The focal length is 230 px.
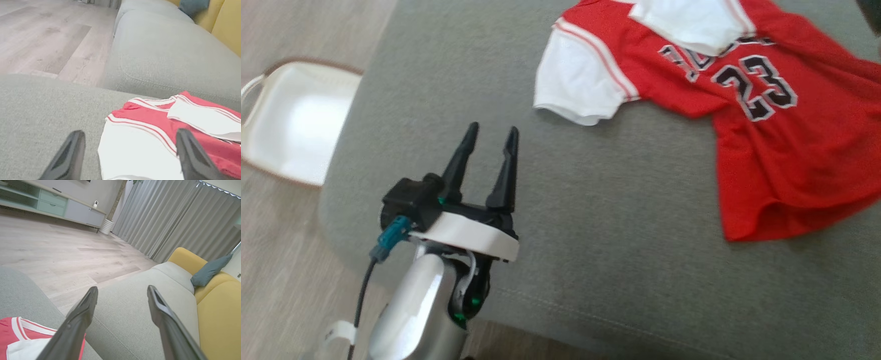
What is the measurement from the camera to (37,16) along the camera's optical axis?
7.451 feet

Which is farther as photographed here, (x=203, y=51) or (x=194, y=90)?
(x=203, y=51)

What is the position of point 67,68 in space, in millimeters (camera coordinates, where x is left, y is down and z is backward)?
(303, -117, -1372)

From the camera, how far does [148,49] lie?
0.770 meters

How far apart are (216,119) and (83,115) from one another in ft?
0.716

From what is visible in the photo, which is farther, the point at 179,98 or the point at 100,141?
the point at 179,98

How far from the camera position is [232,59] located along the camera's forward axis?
910 millimetres

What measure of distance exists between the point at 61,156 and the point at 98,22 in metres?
2.644

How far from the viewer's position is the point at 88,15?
110.37 inches

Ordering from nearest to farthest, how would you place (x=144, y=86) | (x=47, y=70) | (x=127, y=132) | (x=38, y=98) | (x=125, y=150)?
(x=125, y=150) → (x=127, y=132) → (x=38, y=98) → (x=144, y=86) → (x=47, y=70)

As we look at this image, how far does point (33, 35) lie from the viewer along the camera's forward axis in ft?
5.777

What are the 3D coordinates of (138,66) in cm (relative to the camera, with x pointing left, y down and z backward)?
(-5.3, -6.5, -65.9)

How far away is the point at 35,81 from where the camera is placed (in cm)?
43.3

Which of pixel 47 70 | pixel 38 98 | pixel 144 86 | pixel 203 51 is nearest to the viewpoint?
pixel 38 98

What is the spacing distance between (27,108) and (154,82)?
0.361 m

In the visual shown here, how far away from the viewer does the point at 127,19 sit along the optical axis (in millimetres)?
1265

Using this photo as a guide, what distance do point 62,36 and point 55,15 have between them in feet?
2.212

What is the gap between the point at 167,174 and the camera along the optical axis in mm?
234

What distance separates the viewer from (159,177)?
8.75 inches

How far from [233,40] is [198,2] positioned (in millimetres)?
648

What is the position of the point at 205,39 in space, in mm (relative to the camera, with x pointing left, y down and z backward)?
(-419, -247, -1156)

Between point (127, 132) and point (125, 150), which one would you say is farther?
point (127, 132)

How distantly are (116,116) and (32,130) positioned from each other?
4.43 inches
